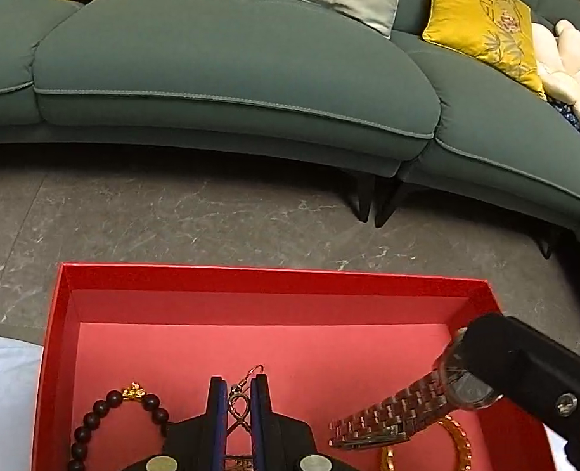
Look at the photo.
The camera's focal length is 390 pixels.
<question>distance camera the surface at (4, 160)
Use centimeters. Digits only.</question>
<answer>77.5</answer>
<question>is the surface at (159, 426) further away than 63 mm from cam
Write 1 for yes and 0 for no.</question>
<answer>1</answer>
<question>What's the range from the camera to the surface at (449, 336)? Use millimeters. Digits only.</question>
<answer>248</answer>
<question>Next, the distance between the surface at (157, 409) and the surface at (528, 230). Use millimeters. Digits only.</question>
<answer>1381</answer>
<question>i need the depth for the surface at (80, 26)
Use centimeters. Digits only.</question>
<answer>52.7</answer>
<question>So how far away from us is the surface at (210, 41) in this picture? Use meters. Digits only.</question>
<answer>0.565</answer>
